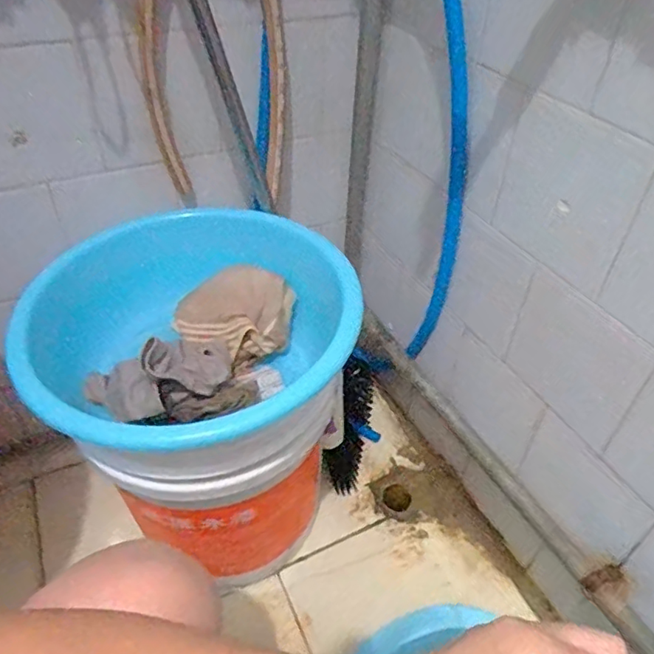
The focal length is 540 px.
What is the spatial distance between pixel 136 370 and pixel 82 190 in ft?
0.968

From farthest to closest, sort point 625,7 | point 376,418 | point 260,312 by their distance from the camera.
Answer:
point 376,418 > point 260,312 > point 625,7

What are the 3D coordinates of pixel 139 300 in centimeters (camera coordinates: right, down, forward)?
(-22.5, -3.2, 64.6)

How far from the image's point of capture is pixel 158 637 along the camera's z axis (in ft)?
0.914

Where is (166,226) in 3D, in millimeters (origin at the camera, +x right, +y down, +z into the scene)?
(-191, -120, 641)

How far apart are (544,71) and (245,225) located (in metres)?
0.369

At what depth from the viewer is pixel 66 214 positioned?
0.693 meters

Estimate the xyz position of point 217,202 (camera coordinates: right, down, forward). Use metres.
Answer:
(-0.154, -0.174, 0.755)

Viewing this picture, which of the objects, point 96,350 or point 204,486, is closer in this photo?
point 204,486

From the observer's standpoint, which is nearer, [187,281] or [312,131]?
[187,281]

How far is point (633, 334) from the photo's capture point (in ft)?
1.568

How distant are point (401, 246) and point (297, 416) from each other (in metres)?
0.375

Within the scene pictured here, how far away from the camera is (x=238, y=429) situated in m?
0.458

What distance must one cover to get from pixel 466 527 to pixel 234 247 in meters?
0.535

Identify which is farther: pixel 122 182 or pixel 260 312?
pixel 122 182

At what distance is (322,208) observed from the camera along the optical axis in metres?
0.852

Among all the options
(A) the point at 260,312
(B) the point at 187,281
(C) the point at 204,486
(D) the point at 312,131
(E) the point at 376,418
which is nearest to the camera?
(C) the point at 204,486

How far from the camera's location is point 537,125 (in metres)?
0.509

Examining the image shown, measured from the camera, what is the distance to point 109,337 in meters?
0.624

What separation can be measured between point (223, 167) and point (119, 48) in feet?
0.603

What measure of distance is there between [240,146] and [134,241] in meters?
0.200

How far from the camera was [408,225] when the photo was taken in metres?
0.783

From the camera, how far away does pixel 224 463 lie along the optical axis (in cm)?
51.0
